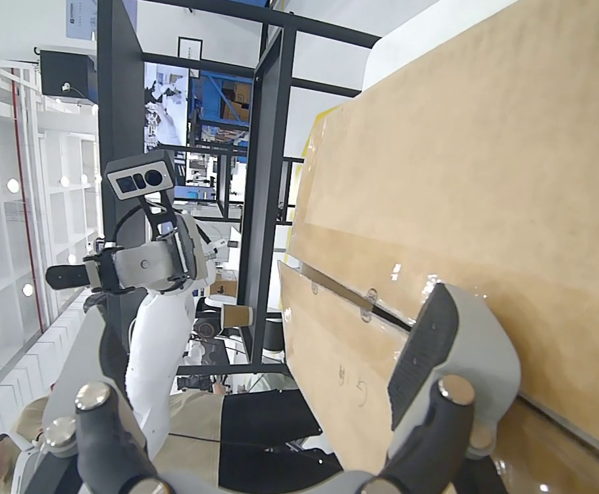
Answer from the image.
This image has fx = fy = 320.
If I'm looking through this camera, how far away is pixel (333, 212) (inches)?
The camera sees pixel (333, 212) at a depth of 9.0 in.

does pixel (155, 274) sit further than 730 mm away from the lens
No

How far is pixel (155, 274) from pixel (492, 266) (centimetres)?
Straight-line distance, pixel (155, 274) to pixel (492, 266): 29.2 cm.

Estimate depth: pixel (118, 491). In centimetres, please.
From the viewpoint of this photo, pixel (118, 491) is 5.3 cm away.

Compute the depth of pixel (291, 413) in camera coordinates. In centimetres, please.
In this image, the depth of pixel (291, 413) is roughly 100.4 cm.

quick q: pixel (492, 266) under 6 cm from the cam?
No

